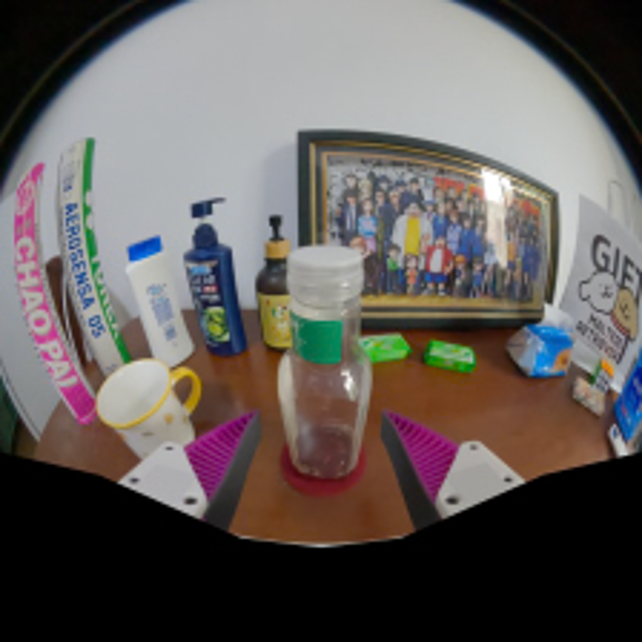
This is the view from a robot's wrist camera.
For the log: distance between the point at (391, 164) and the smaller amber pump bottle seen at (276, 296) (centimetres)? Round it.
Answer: 28 centimetres
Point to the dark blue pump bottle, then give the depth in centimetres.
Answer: (213, 282), 31 centimetres
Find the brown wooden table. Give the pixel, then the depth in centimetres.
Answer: (488, 431), 24 centimetres
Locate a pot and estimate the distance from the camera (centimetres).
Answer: not in frame
